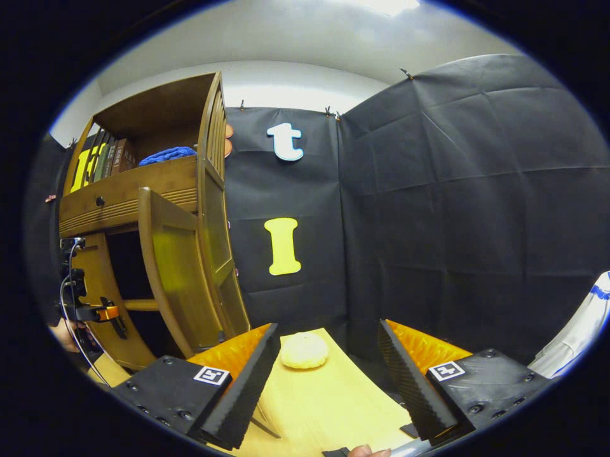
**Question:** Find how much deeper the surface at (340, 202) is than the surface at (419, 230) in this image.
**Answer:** approx. 20.2 inches

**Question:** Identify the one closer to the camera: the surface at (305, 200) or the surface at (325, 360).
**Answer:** the surface at (325, 360)

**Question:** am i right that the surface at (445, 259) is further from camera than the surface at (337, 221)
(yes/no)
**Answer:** no

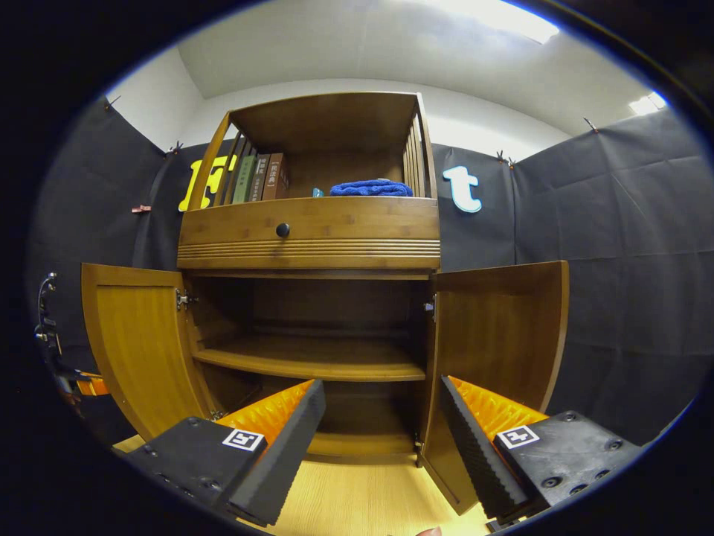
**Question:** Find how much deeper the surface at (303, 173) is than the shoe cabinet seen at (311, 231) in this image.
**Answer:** approx. 17.1 inches

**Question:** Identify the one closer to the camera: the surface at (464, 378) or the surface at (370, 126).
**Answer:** the surface at (464, 378)

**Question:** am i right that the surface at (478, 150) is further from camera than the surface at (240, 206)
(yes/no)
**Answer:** yes

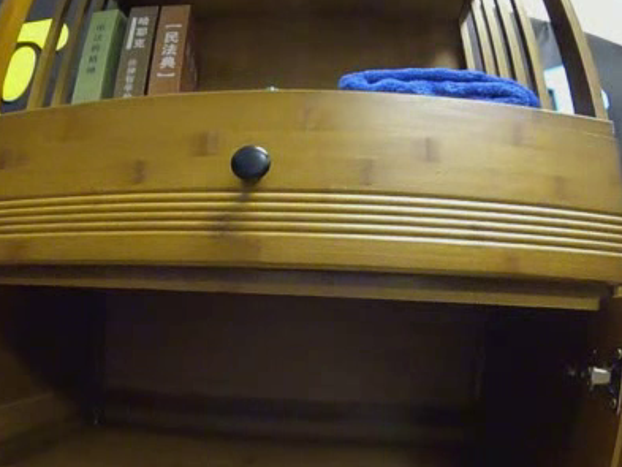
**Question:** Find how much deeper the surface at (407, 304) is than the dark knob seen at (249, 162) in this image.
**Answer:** approx. 18.1 inches

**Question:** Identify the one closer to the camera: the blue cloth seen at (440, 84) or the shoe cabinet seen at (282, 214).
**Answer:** the shoe cabinet

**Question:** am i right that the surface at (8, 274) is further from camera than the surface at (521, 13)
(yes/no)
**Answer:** no

